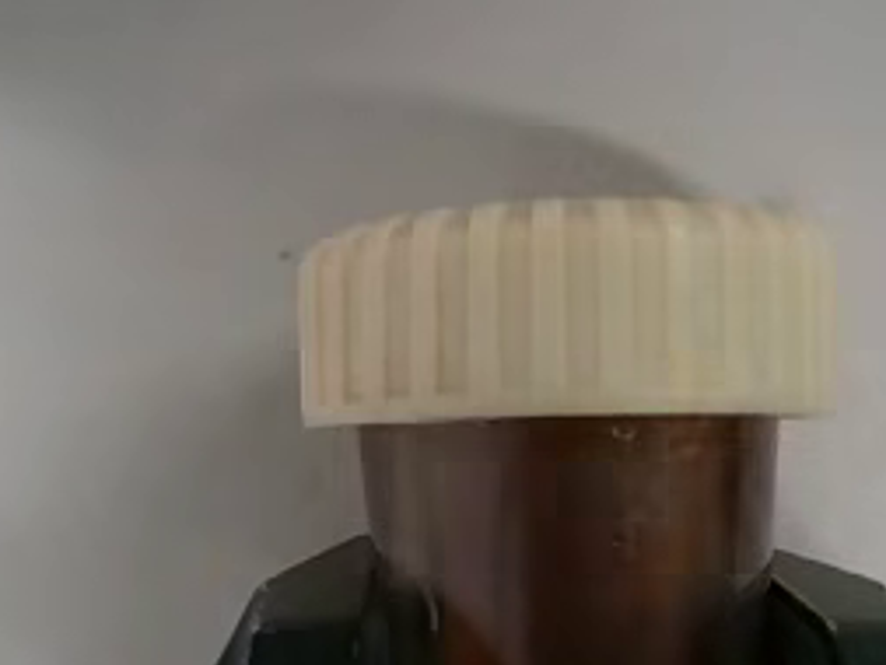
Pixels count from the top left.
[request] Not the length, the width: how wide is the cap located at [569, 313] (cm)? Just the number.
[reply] 1
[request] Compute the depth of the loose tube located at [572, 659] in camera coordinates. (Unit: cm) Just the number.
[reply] 8
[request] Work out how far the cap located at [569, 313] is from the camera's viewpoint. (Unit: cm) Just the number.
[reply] 7
